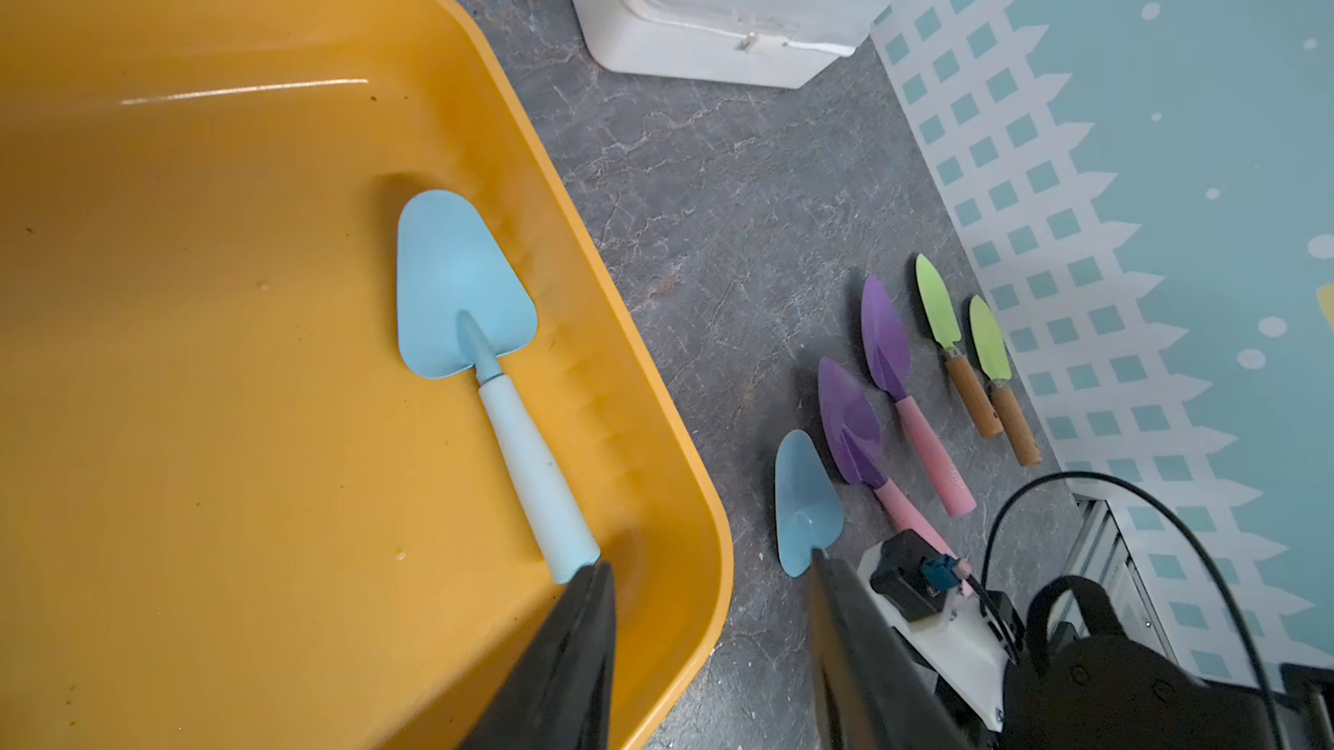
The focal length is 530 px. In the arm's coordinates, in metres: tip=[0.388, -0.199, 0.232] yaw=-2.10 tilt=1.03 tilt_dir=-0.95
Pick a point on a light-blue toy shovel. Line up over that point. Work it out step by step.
Light-blue toy shovel: pixel (468, 317)
Going straight down, the gripper lands at: (455, 574)
Offset right in the picture ≈ -0.016 m, after correcting for the viewing angle (in raw pixels, the point is right of the landing spot)
Offset up in the picture ≈ 0.120 m
Picture right, in the arm's axes = (cos(yaw), sin(yaw)) = (cos(-2.10), sin(-2.10)) = (-0.505, -0.863)
Picture up, in the arm's axes = (-sin(yaw), cos(yaw)) = (0.863, -0.505)
Move = offset right × picture right + offset up × picture up = -0.016 × (-0.505, -0.863) + 0.120 × (0.863, -0.505) = (0.112, -0.047) m
Target = tip + move = (0.388, -0.199) + (0.112, -0.047) = (0.500, -0.246) m
Length of the move = √(0.112² + (-0.047)²) = 0.121 m
Lined up to begin with (within 0.02 m)? 0.121 ≥ 0.02, so no
